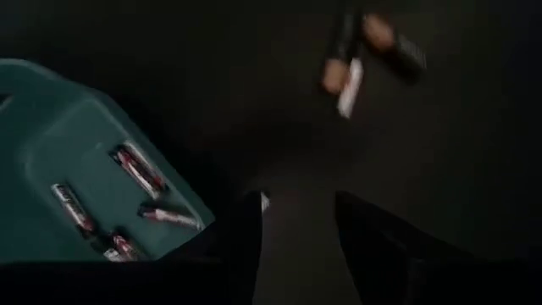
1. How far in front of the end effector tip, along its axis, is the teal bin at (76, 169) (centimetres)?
7.3 centimetres
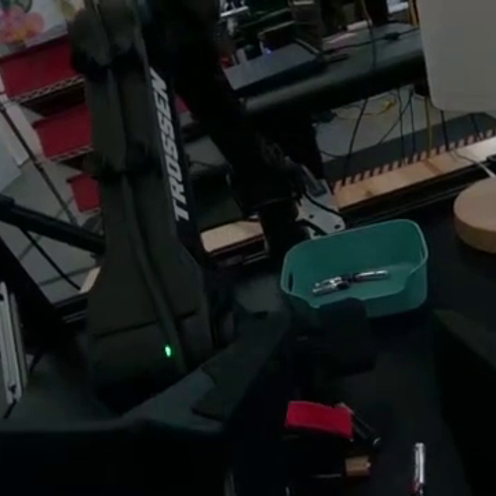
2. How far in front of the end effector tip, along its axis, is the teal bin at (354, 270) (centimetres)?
40.0 centimetres
